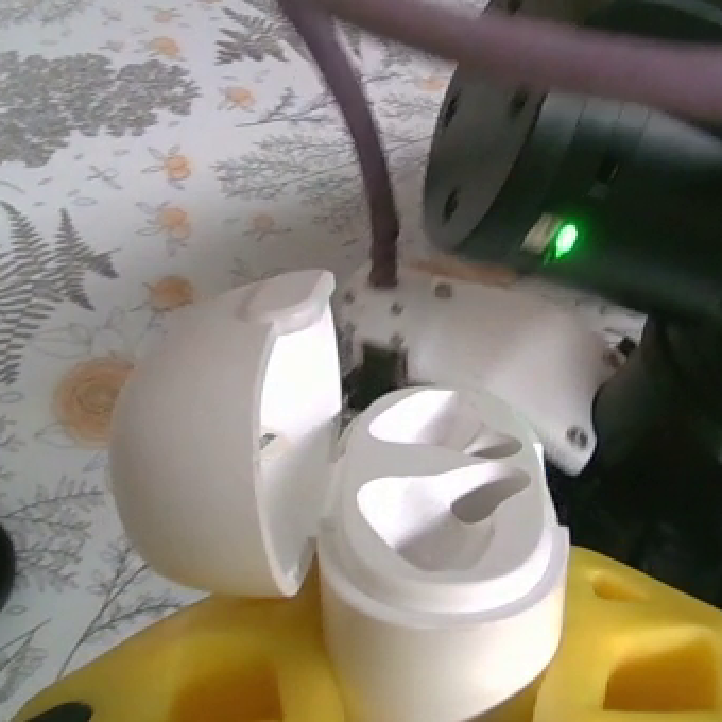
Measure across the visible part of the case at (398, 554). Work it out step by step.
Physical size ~ 4.1 cm
Endpoints: (175, 327), (529, 687)
Size in pixels = sqrt((529 - 175)**2 + (687 - 327)**2) = 505 px
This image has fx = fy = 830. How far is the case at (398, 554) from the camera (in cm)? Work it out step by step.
Depth = focal length * physical size / size in pixels = 830 * 4.1 / 505 = 6.7 cm
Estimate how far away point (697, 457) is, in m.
0.192
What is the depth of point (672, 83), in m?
0.109
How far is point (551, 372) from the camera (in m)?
0.226
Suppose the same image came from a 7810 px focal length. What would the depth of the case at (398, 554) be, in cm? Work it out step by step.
Depth = focal length * physical size / size in pixels = 7810 * 4.1 / 505 = 63.4 cm
